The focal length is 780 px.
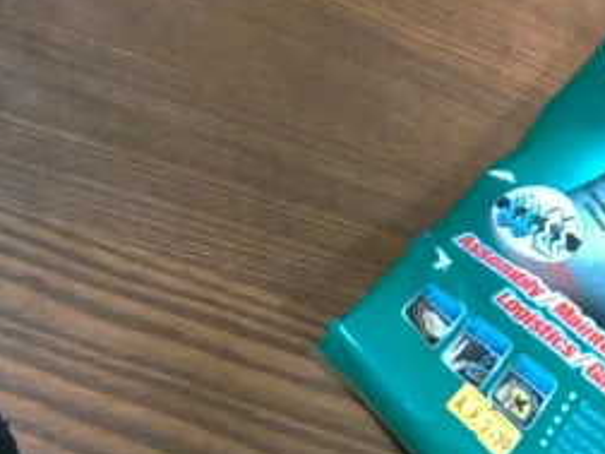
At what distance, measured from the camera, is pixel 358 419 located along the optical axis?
0.236 m

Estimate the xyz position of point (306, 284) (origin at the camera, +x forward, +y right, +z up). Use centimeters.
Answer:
(24.9, 0.2, -1.8)

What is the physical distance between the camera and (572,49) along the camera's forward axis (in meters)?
0.337

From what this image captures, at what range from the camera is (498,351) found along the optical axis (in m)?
0.225

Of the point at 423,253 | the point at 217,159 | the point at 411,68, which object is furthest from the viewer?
the point at 411,68

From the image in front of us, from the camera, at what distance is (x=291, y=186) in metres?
0.263

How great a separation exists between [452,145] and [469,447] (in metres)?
0.122

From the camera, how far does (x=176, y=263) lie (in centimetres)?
24.0

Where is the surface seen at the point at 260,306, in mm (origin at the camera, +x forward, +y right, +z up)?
(242, -12, -23)

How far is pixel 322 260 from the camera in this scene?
0.255 metres

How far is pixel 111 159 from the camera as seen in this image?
24.8 cm

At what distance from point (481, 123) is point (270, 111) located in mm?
86

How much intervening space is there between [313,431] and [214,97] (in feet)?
0.375

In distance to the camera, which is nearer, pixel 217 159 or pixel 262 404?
pixel 262 404

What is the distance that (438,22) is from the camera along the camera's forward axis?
317 millimetres

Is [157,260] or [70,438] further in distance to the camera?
[157,260]

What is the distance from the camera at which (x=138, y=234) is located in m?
0.240

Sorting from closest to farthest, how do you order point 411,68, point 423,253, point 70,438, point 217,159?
point 70,438, point 423,253, point 217,159, point 411,68

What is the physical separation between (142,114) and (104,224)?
41 millimetres

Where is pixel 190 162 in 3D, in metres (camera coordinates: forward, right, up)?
(0.255, -0.034, 0.021)

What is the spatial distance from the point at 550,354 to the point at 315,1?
16.1 cm

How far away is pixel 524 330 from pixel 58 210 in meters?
0.140
